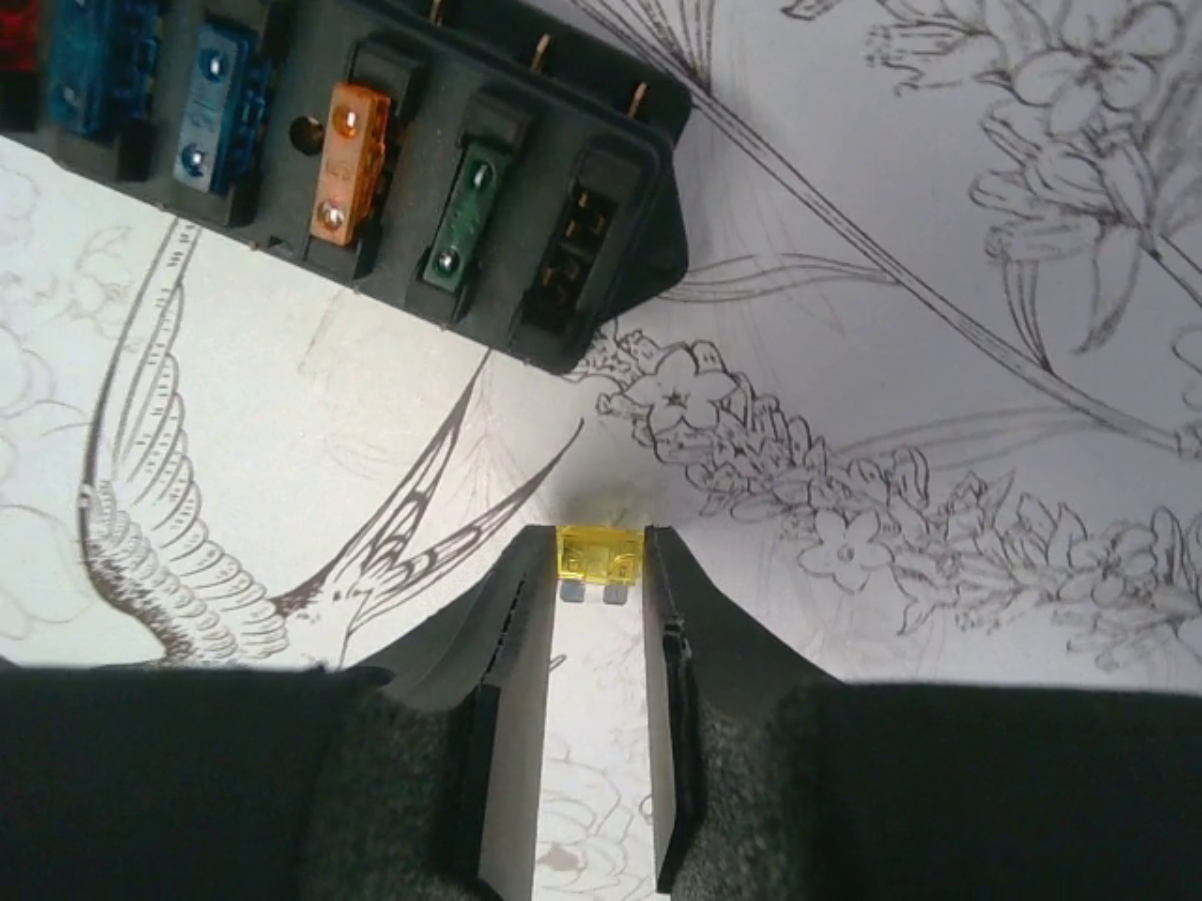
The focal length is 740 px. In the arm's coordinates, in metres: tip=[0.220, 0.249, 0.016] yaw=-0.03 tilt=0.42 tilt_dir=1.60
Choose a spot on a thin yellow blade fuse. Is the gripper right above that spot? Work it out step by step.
Thin yellow blade fuse: pixel (598, 554)
Where the gripper would land: (578, 544)
Gap right in the picture ≈ 0.004 m
Gap up in the picture ≈ -0.001 m
Picture right, in the arm's axes = (cos(yaw), sin(yaw)) = (cos(-0.03), sin(-0.03)) = (1.000, -0.030)
Picture up, in the arm's axes = (-sin(yaw), cos(yaw)) = (0.030, 1.000)
Move = gap right · picture right + gap up · picture up = 0.004 · (1.000, -0.030) + (-0.001) · (0.030, 1.000) = (0.004, -0.001) m
New position = tip + move = (0.220, 0.249) + (0.004, -0.001) = (0.224, 0.248) m
Length of the move = √(0.004² + (-0.001)²) = 0.004 m
Lined up (within 0.02 m)? 0.004 < 0.02, so yes
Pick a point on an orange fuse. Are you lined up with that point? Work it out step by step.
Orange fuse: pixel (352, 154)
Where the gripper would land: (578, 544)
Gap right in the picture ≈ -0.025 m
Gap up in the picture ≈ 0.075 m
Picture right, in the arm's axes = (cos(yaw), sin(yaw)) = (cos(-0.03), sin(-0.03)) = (1.000, -0.030)
Picture up, in the arm's axes = (-sin(yaw), cos(yaw)) = (0.030, 1.000)
Move = gap right · picture right + gap up · picture up = -0.025 · (1.000, -0.030) + 0.075 · (0.030, 1.000) = (-0.023, 0.076) m
New position = tip + move = (0.220, 0.249) + (-0.023, 0.076) = (0.197, 0.325) m
Length of the move = √((-0.023)² + 0.076²) = 0.079 m
Lined up (within 0.02 m)? 0.079 ≥ 0.02, so no
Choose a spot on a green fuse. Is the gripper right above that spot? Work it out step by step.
Green fuse: pixel (481, 169)
Where the gripper would land: (578, 544)
Gap right in the picture ≈ -0.009 m
Gap up in the picture ≈ 0.073 m
Picture right, in the arm's axes = (cos(yaw), sin(yaw)) = (cos(-0.03), sin(-0.03)) = (1.000, -0.030)
Picture up, in the arm's axes = (-sin(yaw), cos(yaw)) = (0.030, 1.000)
Move = gap right · picture right + gap up · picture up = -0.009 · (1.000, -0.030) + 0.073 · (0.030, 1.000) = (-0.007, 0.073) m
New position = tip + move = (0.220, 0.249) + (-0.007, 0.073) = (0.213, 0.322) m
Length of the move = √((-0.007)² + 0.073²) = 0.073 m
Lined up (within 0.02 m)? 0.073 ≥ 0.02, so no
